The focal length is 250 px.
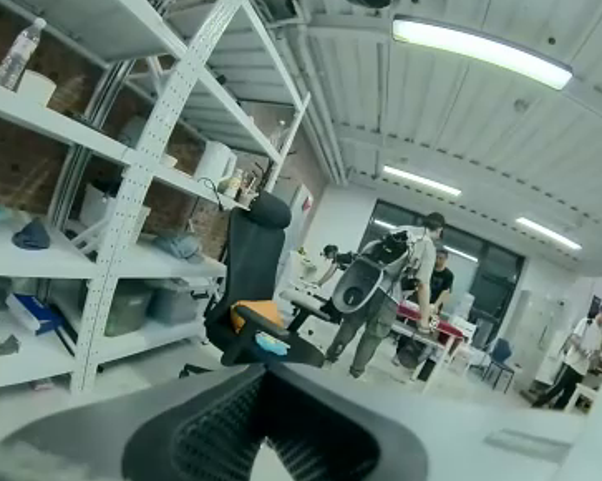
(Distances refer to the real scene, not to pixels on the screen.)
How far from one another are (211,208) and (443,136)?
109.55 inches

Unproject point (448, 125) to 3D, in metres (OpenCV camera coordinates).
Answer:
(1.686, -1.261, 2.528)

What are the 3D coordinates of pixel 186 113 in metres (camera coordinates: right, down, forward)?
(-0.668, -0.774, 1.297)

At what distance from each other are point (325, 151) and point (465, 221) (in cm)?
300.9

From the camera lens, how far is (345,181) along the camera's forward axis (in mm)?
4759

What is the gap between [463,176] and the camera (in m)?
3.024

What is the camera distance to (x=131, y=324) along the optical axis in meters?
0.999

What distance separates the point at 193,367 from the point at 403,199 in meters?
4.650

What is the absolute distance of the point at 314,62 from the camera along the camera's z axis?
2.337m

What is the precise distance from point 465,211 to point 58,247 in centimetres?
558.7

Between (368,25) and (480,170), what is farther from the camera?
(480,170)

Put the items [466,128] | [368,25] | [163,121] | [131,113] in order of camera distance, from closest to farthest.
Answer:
[163,121], [131,113], [368,25], [466,128]

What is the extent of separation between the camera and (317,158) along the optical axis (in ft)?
13.519

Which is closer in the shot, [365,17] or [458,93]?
[365,17]

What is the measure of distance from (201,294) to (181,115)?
1131 mm

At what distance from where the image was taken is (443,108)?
231.1cm

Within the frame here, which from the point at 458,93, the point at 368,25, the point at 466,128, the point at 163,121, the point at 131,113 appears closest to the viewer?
the point at 163,121

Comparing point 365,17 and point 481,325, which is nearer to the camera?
point 365,17

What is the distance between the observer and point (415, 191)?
4.719 m

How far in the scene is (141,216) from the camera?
3.515ft

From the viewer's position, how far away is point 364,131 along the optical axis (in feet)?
11.085

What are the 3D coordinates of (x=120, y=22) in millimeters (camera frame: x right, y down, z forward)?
(-547, -712, 508)

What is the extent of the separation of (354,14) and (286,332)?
232.2 cm
